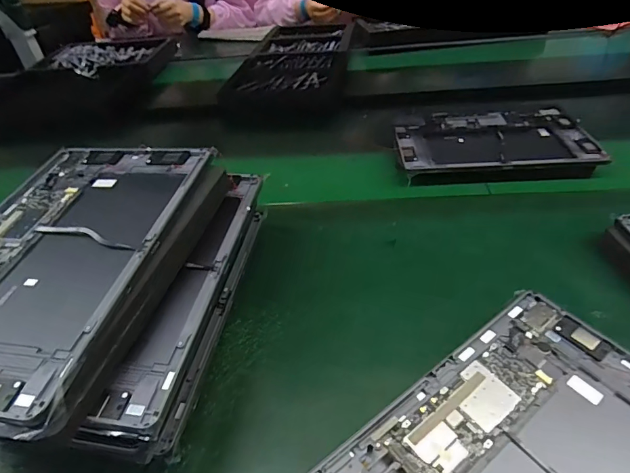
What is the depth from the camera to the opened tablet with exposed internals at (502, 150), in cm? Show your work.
Opposite edges: (395, 152), (599, 144)
Real size across the view ≈ 27.9 cm
Size in the image = √((599 − 395)² + (152 − 144)²) = 204 px
Focal length ≈ 410 px
Depth = focal length × real size ÷ size in the image = 410 × 27.9 ÷ 204 = 56.1 cm
